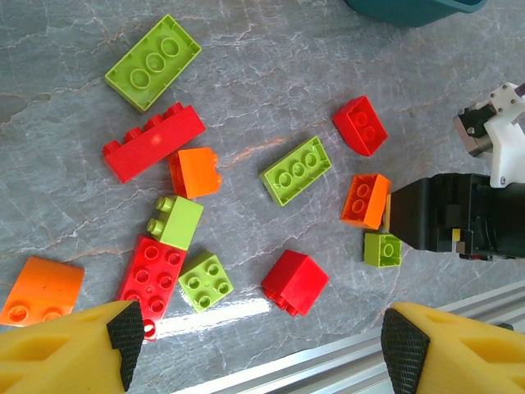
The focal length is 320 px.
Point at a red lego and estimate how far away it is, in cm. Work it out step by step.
Position in the image: (172, 130)
Edge pixels: (109, 167), (196, 112)
Span in the image = sqrt((196 - 109)^2 + (167 - 112)^2) = 103 px
Real span ≈ 6.3 cm
Distance = focal length * real span / span in the image = 320 * 6.3 / 103 = 19.6 cm
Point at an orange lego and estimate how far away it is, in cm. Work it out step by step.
Position in the image: (365, 204)
Edge pixels: (359, 227), (372, 175)
Span in the image = sqrt((372 - 359)^2 + (227 - 175)^2) = 54 px
Real span ≈ 4.9 cm
Distance = focal length * real span / span in the image = 320 * 4.9 / 54 = 29.0 cm
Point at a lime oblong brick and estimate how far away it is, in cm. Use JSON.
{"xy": [152, 65], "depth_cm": 21.9}
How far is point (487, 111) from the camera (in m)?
0.250
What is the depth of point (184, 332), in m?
0.241
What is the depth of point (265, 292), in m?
0.269
